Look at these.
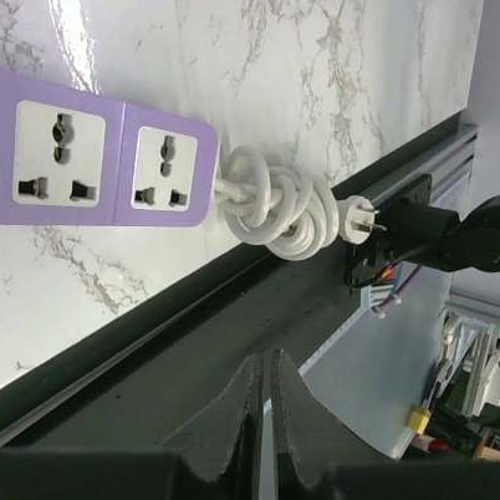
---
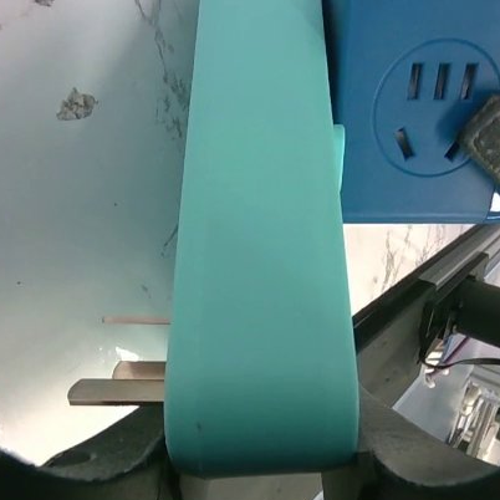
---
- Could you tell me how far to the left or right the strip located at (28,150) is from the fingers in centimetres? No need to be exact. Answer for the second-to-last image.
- left: 8 cm
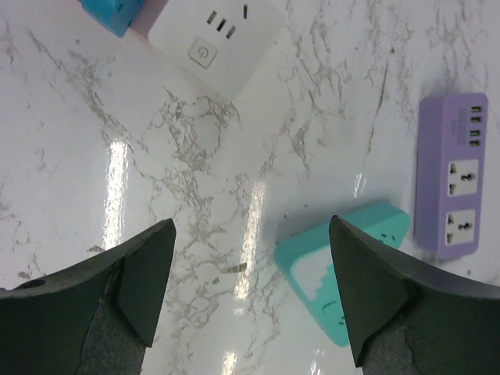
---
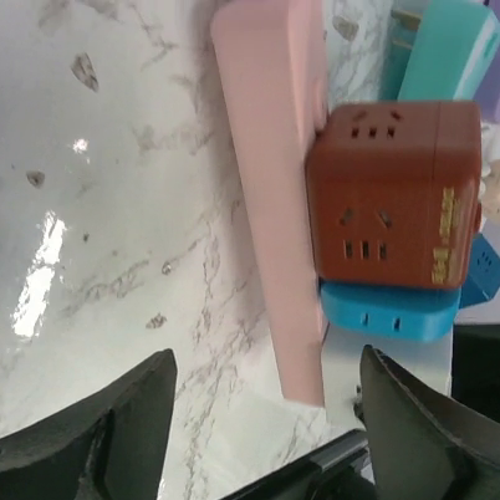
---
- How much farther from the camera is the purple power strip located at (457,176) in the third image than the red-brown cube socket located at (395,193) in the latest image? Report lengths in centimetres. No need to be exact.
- 13 cm
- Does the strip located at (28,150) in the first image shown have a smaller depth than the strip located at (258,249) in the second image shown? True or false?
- false
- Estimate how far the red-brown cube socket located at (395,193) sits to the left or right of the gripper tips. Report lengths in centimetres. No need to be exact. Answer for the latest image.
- right: 4 cm
